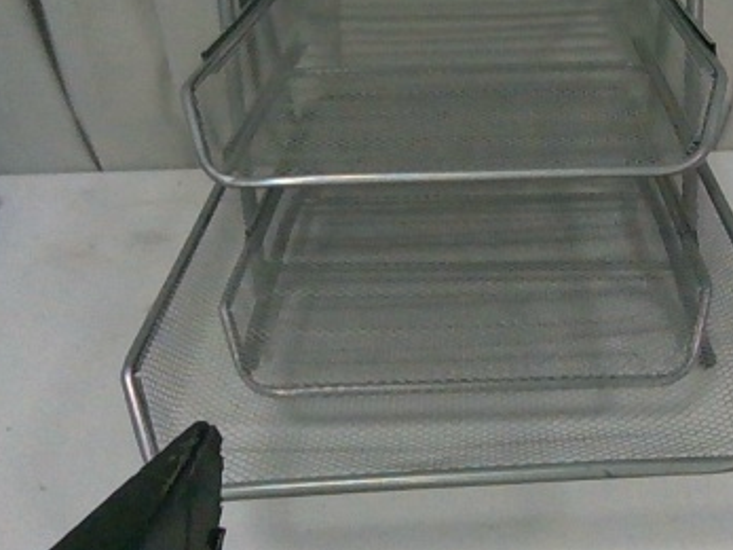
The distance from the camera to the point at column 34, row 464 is 50 centimetres.
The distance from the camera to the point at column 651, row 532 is 40 centimetres.
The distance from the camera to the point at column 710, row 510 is 41 centimetres.
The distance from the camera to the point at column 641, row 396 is 48 centimetres.
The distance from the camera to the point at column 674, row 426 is 33 centimetres.
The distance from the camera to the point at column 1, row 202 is 78 centimetres.
